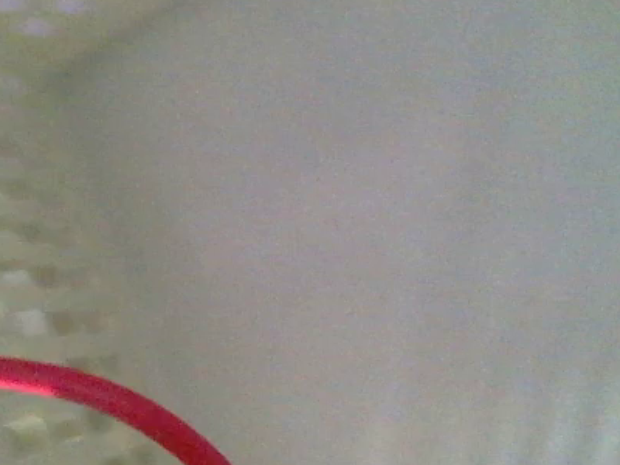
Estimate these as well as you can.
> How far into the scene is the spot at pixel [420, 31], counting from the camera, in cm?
about 20.1 centimeters
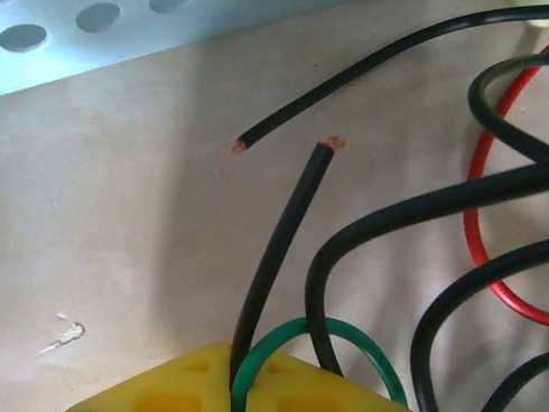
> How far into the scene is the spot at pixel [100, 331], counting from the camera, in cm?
about 9.2 centimeters
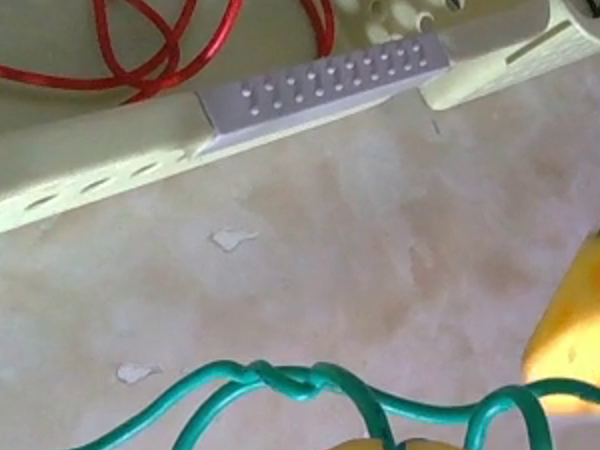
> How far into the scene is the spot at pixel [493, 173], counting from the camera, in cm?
about 33.0 centimeters
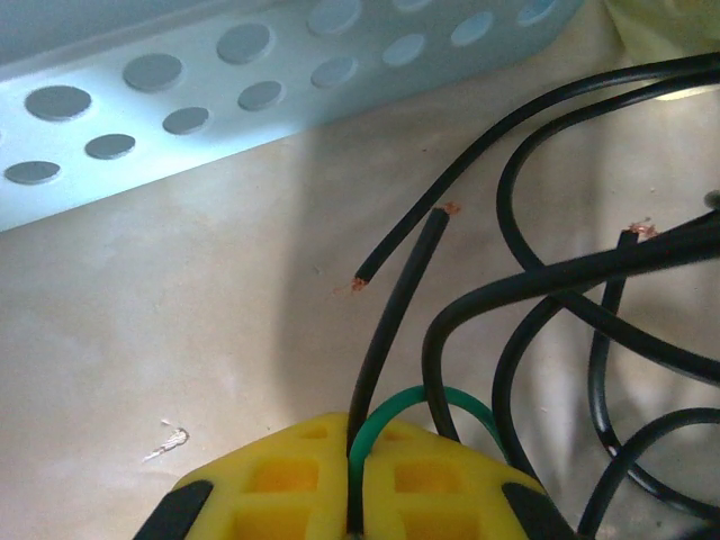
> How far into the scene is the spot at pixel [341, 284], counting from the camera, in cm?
about 10.1 centimeters
